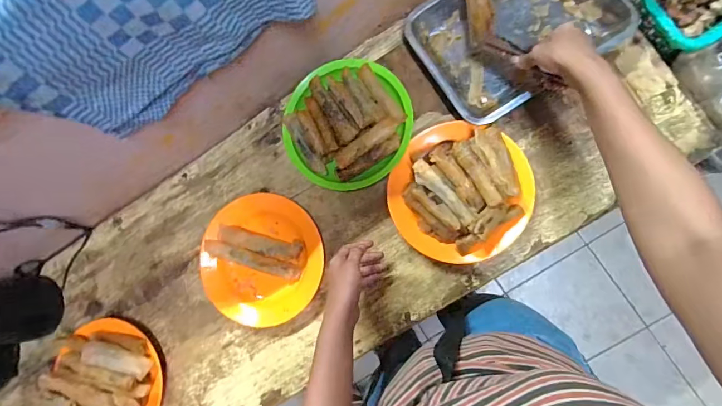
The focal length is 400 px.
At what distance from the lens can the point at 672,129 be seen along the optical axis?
1.917 ft

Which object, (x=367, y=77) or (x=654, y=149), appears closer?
(x=654, y=149)

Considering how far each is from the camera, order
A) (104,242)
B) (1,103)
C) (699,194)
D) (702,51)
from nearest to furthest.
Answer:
(699,194), (1,103), (702,51), (104,242)

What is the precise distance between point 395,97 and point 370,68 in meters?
0.063

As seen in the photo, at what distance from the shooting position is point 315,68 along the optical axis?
25.28 inches

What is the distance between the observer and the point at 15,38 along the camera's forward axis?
36.3cm

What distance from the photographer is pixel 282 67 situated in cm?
62.2

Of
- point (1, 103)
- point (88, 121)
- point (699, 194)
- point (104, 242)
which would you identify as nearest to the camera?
point (699, 194)

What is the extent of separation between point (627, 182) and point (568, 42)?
0.176 meters

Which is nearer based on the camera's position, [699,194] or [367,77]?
[699,194]

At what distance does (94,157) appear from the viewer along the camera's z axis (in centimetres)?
74.2

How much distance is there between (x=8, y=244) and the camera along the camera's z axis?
0.889 m

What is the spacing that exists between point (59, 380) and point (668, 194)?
2.792 feet

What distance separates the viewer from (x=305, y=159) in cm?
64.6

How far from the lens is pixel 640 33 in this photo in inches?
23.77

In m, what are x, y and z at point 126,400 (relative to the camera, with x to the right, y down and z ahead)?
(-0.371, 0.311, 0.632)

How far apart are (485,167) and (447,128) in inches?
3.34

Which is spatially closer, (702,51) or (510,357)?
(510,357)

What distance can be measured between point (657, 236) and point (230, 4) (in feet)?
1.605

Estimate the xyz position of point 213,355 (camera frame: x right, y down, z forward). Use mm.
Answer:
(-252, 260, 682)

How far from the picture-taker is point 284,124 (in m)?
0.653

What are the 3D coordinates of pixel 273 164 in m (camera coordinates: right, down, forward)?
(-0.151, -0.067, 0.692)

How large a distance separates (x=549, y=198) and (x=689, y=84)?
0.849 ft
